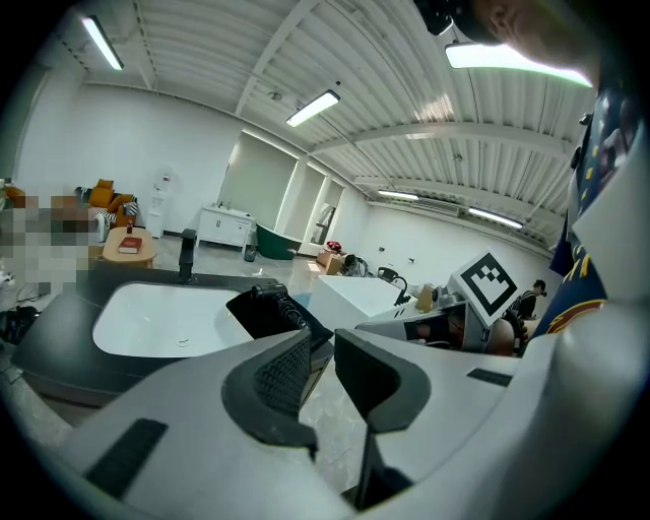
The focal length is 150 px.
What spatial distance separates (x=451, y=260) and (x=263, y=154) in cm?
557.9

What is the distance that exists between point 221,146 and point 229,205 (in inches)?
50.81

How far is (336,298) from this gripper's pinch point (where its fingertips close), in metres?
1.351

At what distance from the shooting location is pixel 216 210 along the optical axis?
248.6cm

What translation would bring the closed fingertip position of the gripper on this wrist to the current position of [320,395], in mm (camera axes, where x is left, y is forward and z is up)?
(25, 780, -959)

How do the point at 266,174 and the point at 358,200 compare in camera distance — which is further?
the point at 358,200

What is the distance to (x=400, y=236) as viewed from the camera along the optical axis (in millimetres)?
4716

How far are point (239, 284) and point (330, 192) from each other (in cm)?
464.8

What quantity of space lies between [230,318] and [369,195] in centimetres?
541.0

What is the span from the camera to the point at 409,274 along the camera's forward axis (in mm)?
4384

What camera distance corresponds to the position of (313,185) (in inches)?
164.44

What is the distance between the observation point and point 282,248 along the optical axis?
11.626ft

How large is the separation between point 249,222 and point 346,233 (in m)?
3.412

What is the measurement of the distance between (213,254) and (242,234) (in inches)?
28.02

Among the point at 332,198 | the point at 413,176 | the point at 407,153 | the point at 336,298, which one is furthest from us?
the point at 332,198

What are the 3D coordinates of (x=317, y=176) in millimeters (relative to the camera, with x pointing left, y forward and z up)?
(155, 4137, 2326)

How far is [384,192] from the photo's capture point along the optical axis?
12.829 ft

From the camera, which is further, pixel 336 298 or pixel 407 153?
pixel 407 153

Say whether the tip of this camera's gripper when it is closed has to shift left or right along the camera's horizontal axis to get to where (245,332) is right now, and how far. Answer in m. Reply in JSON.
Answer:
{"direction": "left", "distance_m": 0.234}

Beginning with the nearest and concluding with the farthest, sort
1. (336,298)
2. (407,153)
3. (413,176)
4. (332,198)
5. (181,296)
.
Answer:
1. (181,296)
2. (336,298)
3. (407,153)
4. (413,176)
5. (332,198)

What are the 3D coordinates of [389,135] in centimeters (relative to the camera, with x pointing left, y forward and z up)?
(-101.5, 187.0, 184.4)

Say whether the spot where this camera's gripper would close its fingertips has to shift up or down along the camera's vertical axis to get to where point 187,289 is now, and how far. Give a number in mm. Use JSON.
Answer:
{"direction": "down", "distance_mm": 65}

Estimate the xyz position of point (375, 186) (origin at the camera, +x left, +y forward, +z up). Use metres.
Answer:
(-1.678, 4.522, 2.251)

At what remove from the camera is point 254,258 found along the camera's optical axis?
2.919 meters

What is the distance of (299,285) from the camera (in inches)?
103.89

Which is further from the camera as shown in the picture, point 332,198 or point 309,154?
point 332,198

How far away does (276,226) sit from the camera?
3.982 metres
